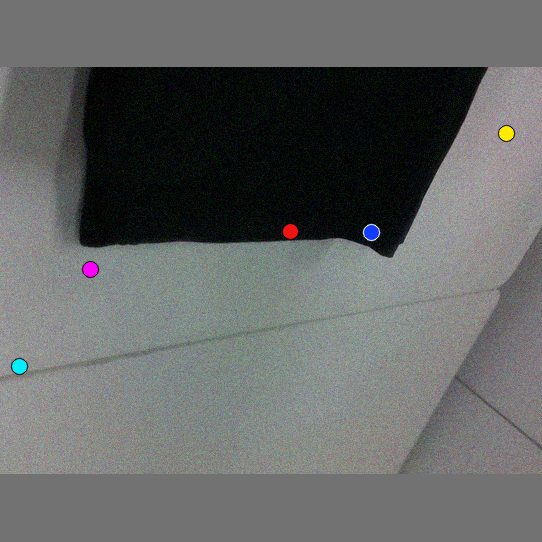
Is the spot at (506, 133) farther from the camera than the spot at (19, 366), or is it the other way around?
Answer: The spot at (506, 133).
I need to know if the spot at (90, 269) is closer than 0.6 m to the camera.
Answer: Yes.
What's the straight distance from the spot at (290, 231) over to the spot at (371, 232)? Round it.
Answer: 0.07 m.
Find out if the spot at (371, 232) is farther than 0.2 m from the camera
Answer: Yes.
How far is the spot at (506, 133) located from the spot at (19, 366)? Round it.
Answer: 0.46 m.
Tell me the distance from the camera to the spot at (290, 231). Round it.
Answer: 0.38 m.
